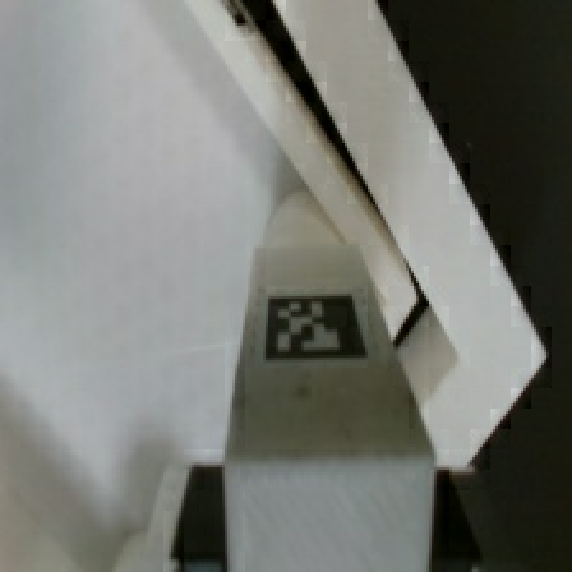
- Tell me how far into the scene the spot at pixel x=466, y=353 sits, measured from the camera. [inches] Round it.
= 5
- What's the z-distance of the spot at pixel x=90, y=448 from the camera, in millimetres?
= 180
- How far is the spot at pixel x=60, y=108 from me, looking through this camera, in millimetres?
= 151
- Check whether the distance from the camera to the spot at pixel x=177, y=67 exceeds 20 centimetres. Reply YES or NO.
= NO.
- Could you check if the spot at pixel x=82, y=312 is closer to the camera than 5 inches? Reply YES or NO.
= NO.
